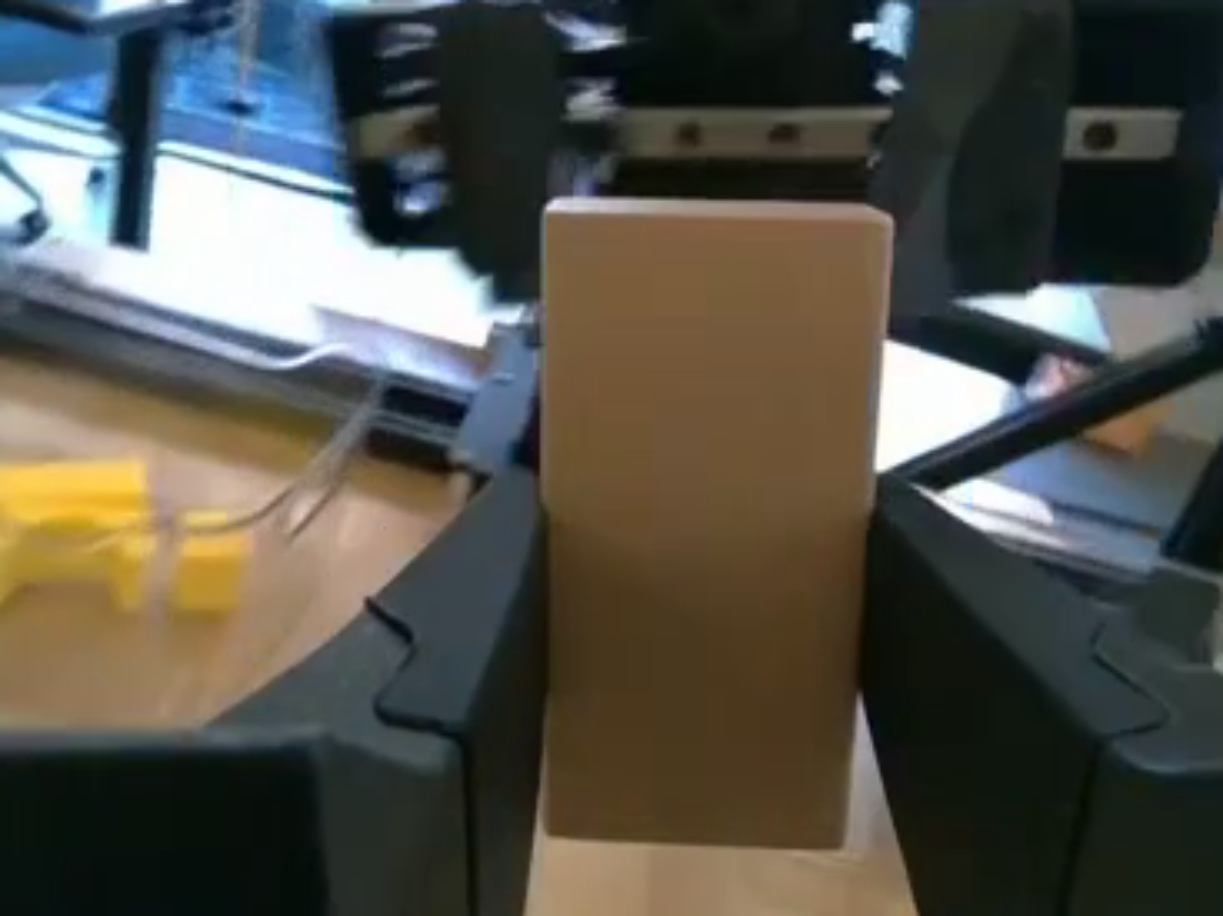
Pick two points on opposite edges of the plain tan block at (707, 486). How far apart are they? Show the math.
Real size ≈ 5.9 cm
Endpoints: (693, 840), (720, 204)
Size in pixels = √((720 - 693)² + (840 - 204)²) = 637 px
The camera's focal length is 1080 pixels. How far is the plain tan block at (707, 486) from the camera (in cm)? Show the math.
Depth = focal length · real size / size in pixels = 1080 · 5.9 / 637 = 10.0 cm
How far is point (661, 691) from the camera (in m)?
0.099
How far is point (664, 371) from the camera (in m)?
0.095
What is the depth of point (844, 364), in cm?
9.4
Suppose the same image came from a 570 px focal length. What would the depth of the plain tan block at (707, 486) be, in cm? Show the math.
Depth = focal length · real size / size in pixels = 570 · 5.9 / 637 = 5.3 cm
